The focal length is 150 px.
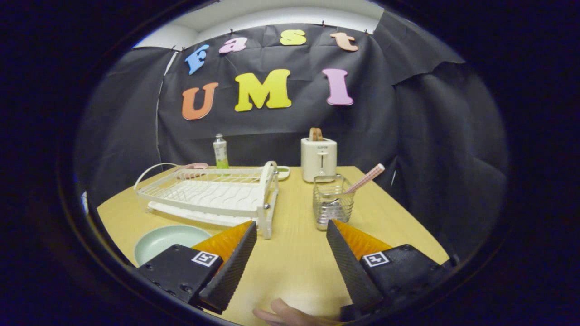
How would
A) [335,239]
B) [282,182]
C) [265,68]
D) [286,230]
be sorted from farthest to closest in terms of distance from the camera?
[265,68]
[282,182]
[286,230]
[335,239]

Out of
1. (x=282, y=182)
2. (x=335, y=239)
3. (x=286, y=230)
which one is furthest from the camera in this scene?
(x=282, y=182)

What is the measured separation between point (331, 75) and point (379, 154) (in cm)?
65.5

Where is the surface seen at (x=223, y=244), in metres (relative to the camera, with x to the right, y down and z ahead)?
(-0.056, 0.070, 0.088)

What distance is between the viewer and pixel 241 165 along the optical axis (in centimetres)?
86.3

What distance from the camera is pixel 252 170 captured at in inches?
17.90

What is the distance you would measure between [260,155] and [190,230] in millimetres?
683

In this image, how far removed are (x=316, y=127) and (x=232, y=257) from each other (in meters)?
0.820

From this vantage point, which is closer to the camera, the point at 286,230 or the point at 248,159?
the point at 286,230

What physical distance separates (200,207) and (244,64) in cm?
101.4

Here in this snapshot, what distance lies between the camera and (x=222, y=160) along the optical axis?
1.957 feet

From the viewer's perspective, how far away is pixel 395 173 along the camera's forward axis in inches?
32.09

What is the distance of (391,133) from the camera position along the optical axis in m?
0.774

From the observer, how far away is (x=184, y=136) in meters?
0.809

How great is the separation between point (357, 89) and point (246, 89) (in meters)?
0.698

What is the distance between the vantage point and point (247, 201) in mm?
381

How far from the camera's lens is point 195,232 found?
0.203m

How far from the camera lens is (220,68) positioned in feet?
2.270

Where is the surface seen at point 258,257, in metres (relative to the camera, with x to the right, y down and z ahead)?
(-0.058, 0.172, 0.189)

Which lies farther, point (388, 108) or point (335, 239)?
point (388, 108)

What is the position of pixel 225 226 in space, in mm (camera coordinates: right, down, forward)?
(-140, 140, 251)

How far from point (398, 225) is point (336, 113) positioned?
0.746m

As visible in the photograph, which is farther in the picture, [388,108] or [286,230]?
[388,108]
